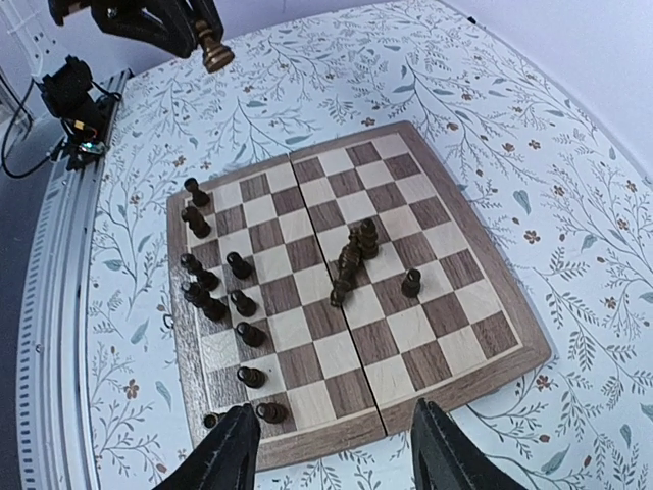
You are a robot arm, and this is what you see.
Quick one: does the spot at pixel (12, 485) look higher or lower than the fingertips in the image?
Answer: lower
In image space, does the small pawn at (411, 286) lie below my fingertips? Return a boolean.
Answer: false
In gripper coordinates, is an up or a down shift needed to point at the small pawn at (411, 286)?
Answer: down
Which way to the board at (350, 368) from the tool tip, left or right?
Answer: right
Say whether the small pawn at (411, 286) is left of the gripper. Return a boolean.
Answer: false
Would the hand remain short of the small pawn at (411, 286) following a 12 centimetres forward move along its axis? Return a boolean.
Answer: true
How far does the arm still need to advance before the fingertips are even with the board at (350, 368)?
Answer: approximately 11.7 centimetres
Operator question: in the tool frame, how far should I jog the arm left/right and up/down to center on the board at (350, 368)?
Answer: 1.5 centimetres right / 9.8 centimetres down
